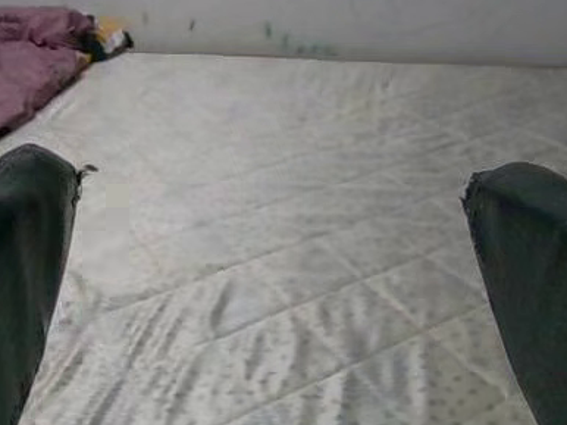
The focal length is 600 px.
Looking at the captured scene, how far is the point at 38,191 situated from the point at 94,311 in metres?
0.635

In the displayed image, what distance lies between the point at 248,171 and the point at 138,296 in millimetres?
310

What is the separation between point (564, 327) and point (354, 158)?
89.2 centimetres

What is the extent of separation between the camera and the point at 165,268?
0.740 metres

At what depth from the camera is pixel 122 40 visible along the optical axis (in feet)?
4.683

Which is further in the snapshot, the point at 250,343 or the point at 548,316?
the point at 250,343

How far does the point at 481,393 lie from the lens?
594 mm

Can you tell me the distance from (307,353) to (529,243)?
55.9 cm

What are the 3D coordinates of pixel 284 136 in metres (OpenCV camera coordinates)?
(-0.001, -0.132, 1.032)

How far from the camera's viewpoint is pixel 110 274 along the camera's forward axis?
28.82 inches

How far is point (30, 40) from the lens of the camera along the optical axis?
137.0 cm

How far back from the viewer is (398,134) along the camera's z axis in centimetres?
103.0

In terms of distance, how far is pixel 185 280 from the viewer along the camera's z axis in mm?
721

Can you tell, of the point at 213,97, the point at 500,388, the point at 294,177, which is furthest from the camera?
the point at 213,97

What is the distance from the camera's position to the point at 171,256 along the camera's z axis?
759mm

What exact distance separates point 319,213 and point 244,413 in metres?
0.334

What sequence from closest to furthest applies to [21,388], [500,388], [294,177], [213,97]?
[21,388] → [500,388] → [294,177] → [213,97]

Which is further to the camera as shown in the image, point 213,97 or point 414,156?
point 213,97

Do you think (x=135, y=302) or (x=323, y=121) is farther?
(x=323, y=121)

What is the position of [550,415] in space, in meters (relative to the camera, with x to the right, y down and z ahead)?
(0.035, 0.027, 0.088)

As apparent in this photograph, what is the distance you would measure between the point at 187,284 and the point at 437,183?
0.407 m

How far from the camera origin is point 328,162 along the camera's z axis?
3.137 ft

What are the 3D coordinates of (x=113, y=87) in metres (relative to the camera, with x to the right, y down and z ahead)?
(-0.367, -0.268, 1.246)
